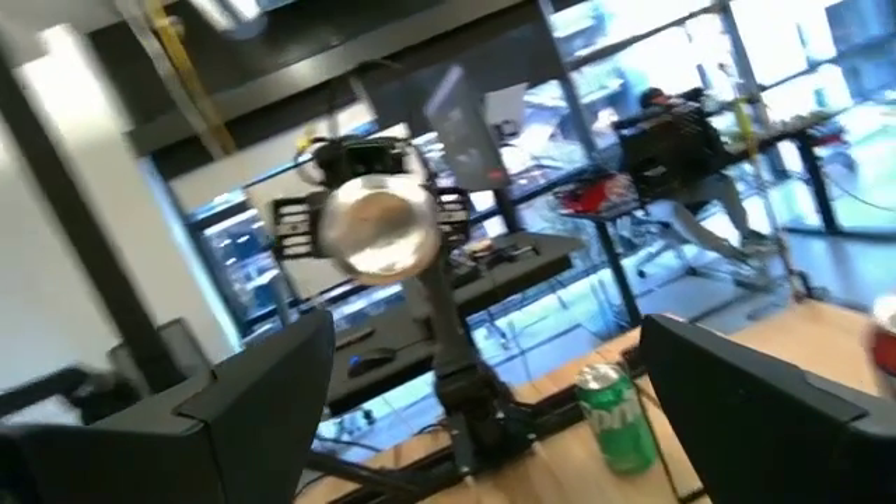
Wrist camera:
the green Sprite can seen at (605,389) breadth:
2.4 inches
the green Sprite can seen at (605,389) maximum length:
5.3 inches
